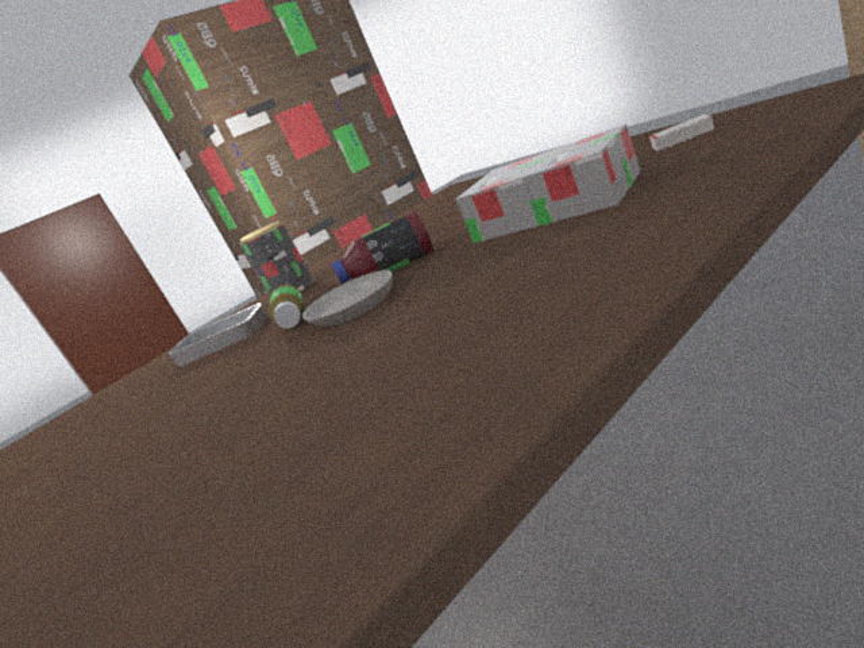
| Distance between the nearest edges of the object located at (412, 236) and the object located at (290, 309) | 5.4 cm |
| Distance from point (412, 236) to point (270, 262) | 25.6 cm |
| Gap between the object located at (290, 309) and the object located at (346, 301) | 0.9 cm |
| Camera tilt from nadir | 71° |
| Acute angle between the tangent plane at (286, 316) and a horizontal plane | 90° |
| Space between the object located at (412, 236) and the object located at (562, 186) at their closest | 5.3 cm |
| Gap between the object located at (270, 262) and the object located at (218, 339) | 4.8 cm |
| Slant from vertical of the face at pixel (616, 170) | 0° |
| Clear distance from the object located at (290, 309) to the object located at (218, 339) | 3.5 cm |
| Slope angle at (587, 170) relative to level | 90° |
